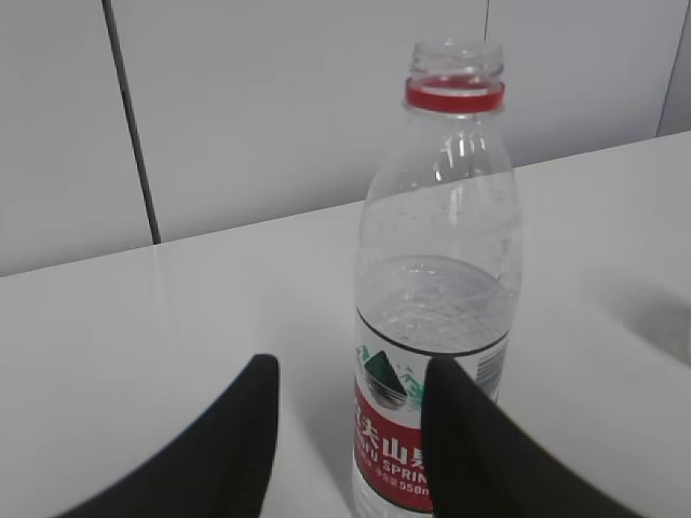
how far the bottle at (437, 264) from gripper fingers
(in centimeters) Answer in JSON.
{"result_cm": 7.0}

